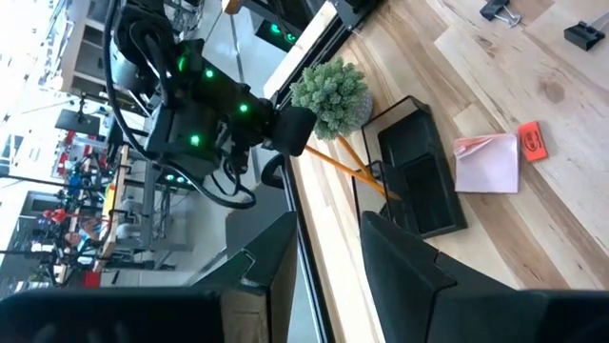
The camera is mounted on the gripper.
<question>What's the distance from my viewpoint to the surface at column 23, row 115?</question>
<answer>Around 156.5 inches.</answer>
<question>Depth of the surface at column 46, row 178 from the viewer?</question>
<answer>The depth is 147.4 inches.</answer>
<question>depth check: the surface at column 293, row 162 vs the surface at column 555, row 181, which is farther</question>
<answer>The surface at column 293, row 162 is deeper.</answer>
<question>how far away is the surface at column 19, row 76 from the camera in this shot</question>
<answer>Its depth is about 162.9 inches.</answer>
<question>Please report the distance between the lens and the surface at column 554, row 195.</question>
<answer>Around 13.8 inches.</answer>
<question>Could you estimate how far the surface at column 542, row 233 is from the camera?</question>
<answer>Approximately 13.8 inches.</answer>
